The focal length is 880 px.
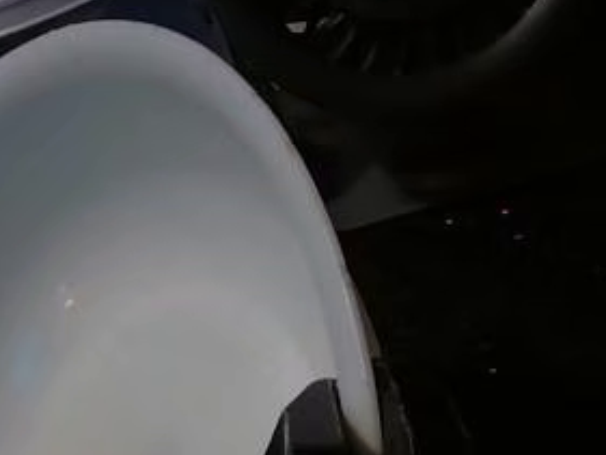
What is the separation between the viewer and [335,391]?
0.09 metres

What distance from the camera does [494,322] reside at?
25.6 cm

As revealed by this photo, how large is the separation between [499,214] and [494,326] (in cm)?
6.4

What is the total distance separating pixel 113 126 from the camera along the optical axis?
154 mm

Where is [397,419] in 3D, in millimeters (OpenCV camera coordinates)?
(9, 18, 83)

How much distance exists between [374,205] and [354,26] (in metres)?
0.07

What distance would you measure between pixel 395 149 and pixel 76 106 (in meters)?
0.20

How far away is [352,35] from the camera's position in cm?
30.2

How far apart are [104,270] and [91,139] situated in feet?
0.09

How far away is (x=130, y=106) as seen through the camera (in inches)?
5.79

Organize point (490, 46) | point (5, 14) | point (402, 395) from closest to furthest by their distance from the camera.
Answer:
point (402, 395) < point (490, 46) < point (5, 14)

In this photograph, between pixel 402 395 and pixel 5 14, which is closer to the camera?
pixel 402 395

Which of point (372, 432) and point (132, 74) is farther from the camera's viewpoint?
point (132, 74)

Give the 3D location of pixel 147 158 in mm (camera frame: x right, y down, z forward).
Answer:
(-27, -12, 152)

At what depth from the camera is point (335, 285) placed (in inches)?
3.74

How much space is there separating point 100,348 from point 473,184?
19.3cm

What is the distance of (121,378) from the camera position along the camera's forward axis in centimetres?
16.8

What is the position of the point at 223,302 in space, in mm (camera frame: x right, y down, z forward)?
(-14, 13, 149)

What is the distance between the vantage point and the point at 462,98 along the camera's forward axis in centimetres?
30.9

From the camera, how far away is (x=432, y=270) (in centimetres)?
29.1

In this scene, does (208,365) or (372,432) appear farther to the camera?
(208,365)

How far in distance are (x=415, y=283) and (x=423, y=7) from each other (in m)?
0.10

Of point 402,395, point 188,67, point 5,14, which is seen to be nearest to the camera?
point 402,395
